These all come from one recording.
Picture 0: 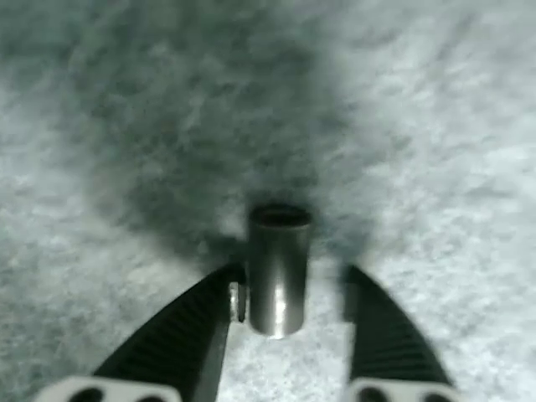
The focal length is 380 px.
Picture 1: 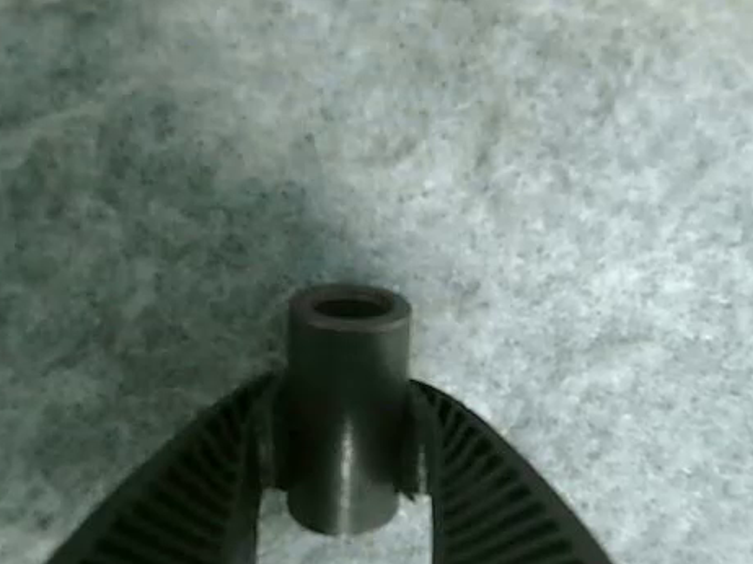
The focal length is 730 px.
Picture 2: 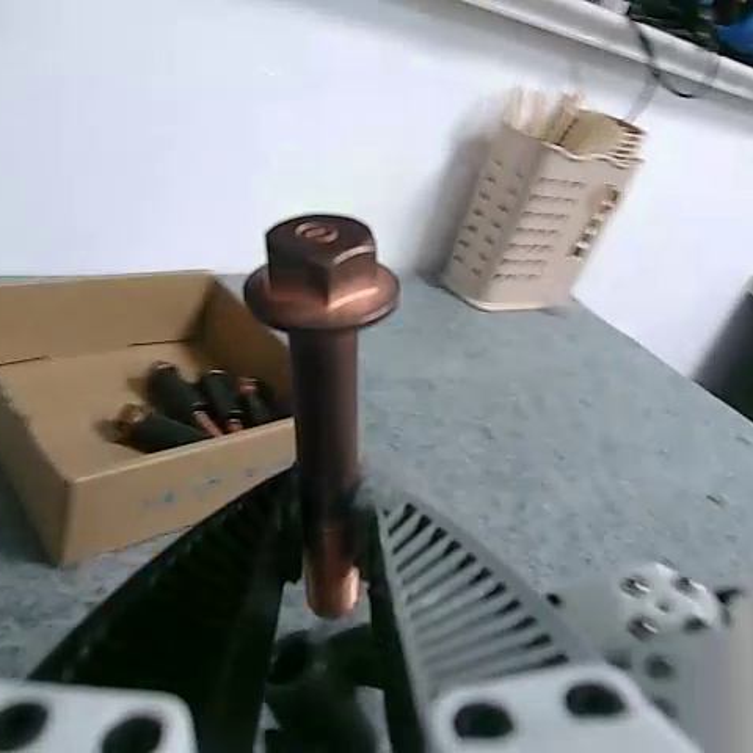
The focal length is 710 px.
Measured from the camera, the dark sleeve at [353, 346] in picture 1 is 102 mm away.
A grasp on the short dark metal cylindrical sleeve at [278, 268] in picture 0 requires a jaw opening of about 18 mm.
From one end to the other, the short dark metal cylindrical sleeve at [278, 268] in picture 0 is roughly 39 mm.
